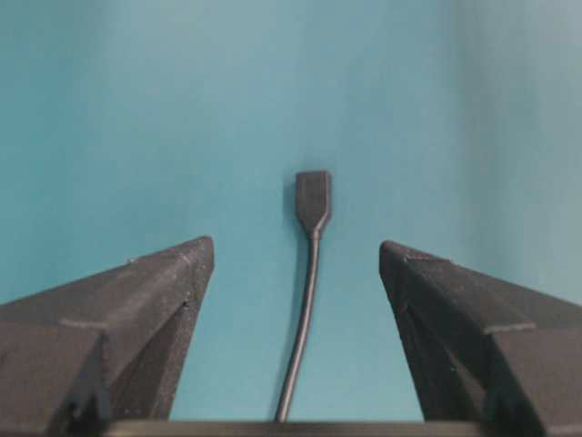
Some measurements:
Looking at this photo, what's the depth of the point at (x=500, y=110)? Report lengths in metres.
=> 0.292 m.
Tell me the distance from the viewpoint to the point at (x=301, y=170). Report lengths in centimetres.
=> 29.2 cm.
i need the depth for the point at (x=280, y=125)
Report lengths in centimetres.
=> 29.7 cm.
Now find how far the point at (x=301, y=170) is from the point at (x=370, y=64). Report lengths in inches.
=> 2.7 in.
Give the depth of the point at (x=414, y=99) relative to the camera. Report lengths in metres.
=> 0.296 m.
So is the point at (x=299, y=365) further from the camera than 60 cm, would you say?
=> No.
